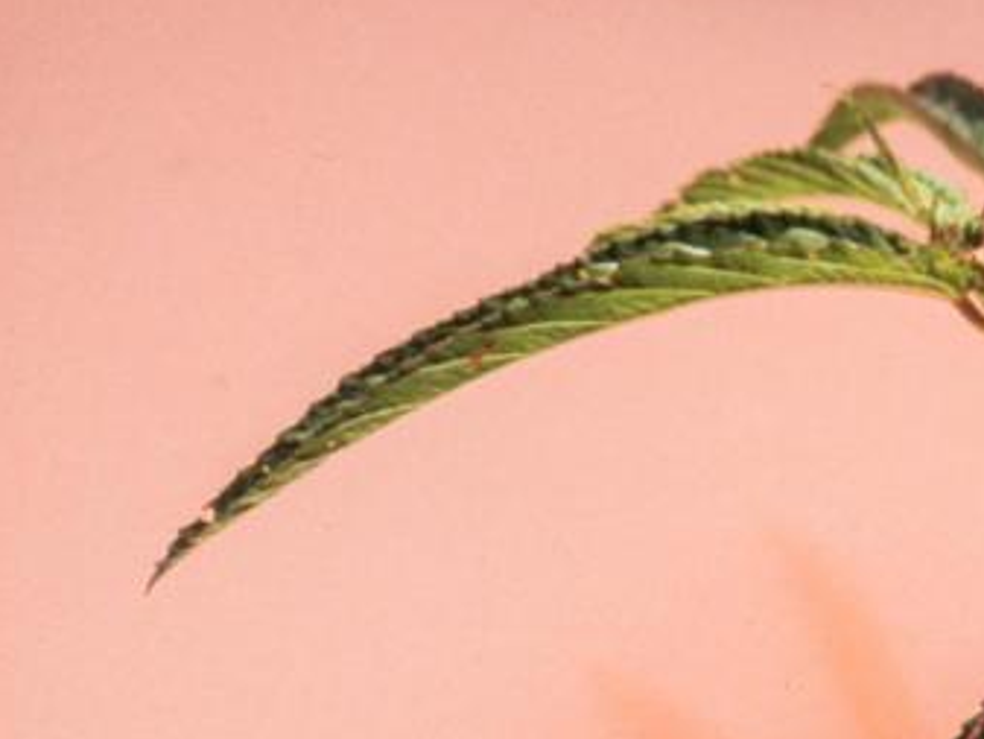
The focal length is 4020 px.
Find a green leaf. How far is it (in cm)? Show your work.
Pixel: (591, 308)
Endpoints: (153, 576), (965, 249)
Apparent size = sqrt((965 - 153)^2 + (576 - 249)^2) = 875 px
Real size ≈ 7.1 cm
Distance from the camera = focal length * real size / apparent size = 4020 * 7.1 / 875 = 32.6 cm
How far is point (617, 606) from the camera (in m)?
0.421
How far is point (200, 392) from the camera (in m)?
0.458
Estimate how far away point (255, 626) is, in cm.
41.4
